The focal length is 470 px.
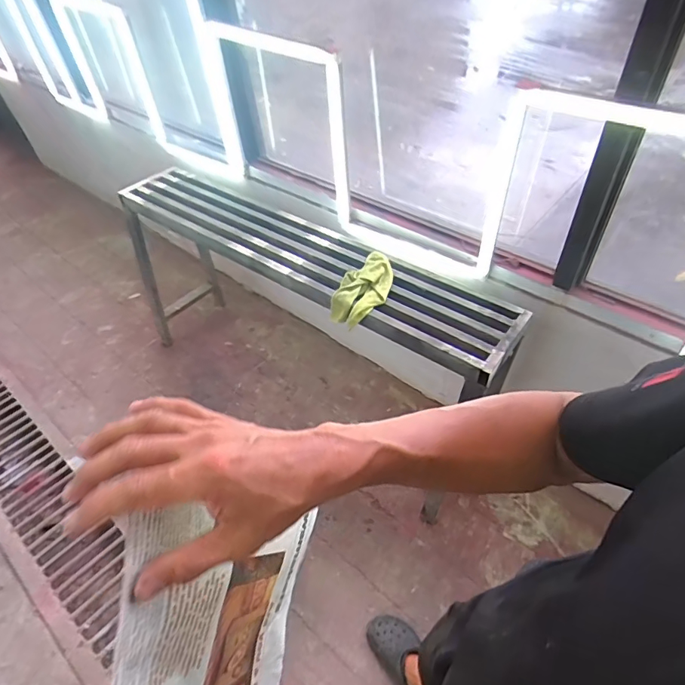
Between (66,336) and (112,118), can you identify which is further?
(112,118)

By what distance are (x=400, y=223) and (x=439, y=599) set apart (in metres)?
1.089

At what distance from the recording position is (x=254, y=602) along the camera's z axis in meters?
0.427

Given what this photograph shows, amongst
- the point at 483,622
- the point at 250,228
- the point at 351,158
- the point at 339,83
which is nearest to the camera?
the point at 483,622

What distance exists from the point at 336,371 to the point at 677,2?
1491 millimetres

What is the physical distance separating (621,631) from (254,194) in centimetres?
178.5

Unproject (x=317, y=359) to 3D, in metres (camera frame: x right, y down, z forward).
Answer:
(-0.109, 0.073, 2.018)

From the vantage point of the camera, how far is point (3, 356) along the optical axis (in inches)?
85.13

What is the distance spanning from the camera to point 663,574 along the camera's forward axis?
0.225 meters

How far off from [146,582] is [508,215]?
2797 mm

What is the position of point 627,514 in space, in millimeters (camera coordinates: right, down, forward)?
(171, 103, 282)

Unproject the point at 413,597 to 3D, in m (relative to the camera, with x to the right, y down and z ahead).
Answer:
(0.203, 0.727, 1.332)

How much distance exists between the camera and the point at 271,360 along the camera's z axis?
79.15 inches

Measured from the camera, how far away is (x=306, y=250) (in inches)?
53.81

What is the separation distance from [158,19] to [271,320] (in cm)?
138.4

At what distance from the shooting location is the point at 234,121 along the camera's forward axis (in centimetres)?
169.5

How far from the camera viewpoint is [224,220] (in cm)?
155.2

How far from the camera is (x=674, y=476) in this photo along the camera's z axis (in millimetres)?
251

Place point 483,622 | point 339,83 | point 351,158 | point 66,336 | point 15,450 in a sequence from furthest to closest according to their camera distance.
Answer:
point 351,158 → point 66,336 → point 15,450 → point 339,83 → point 483,622

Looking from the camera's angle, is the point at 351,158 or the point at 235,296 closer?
the point at 235,296

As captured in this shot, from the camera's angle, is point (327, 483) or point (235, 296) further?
point (235, 296)

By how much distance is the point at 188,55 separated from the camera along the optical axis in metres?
2.038

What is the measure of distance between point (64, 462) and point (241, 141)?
4.466ft
